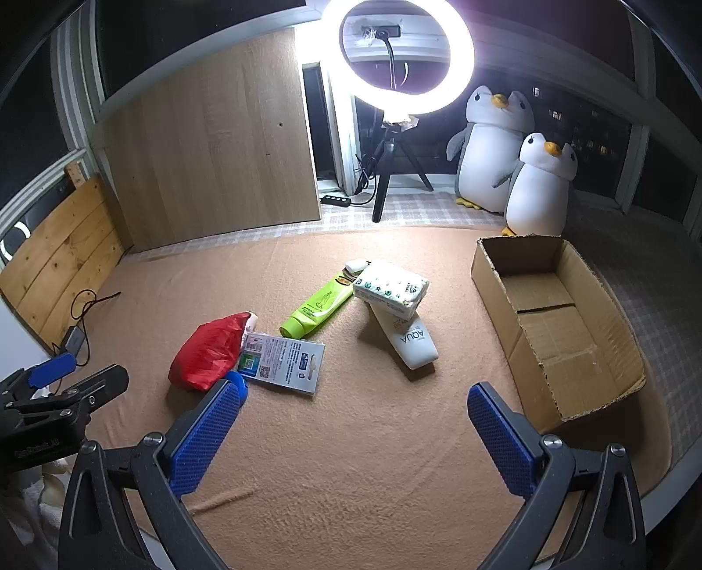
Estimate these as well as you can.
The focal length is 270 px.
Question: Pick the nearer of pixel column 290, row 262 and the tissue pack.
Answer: The tissue pack is nearer.

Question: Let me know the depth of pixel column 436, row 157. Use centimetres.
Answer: I'd estimate 56.1 centimetres.

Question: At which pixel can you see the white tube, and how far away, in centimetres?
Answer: column 410, row 344, 28.2 centimetres

